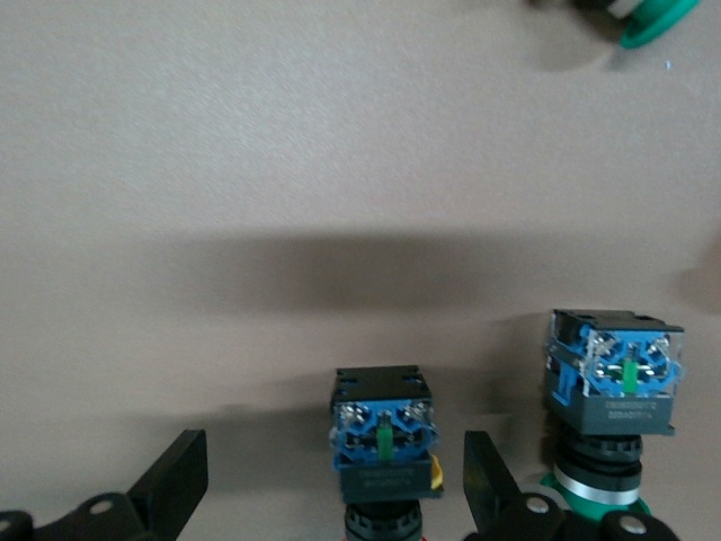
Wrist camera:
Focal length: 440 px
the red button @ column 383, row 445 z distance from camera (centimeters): 15.0
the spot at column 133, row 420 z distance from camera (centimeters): 17.0
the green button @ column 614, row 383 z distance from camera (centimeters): 15.5
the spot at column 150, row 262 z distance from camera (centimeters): 15.9
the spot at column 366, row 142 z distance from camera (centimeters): 15.6
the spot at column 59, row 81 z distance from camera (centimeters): 14.5
